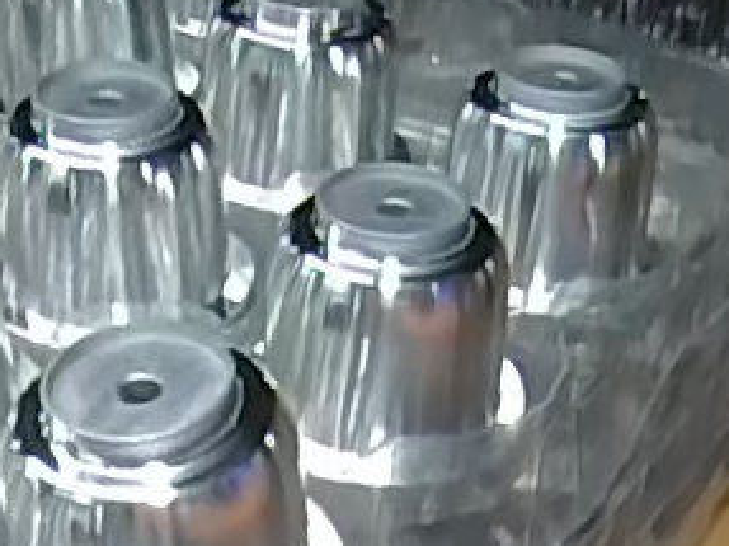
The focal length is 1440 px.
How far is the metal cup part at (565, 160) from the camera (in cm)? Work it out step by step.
Edges: (528, 45), (528, 307)
Physical size ~ 9.3 cm
Size in pixels = 307 - 45 = 262 px
Distance = focal length * physical size / size in pixels = 1440 * 9.3 / 262 = 51.1 cm
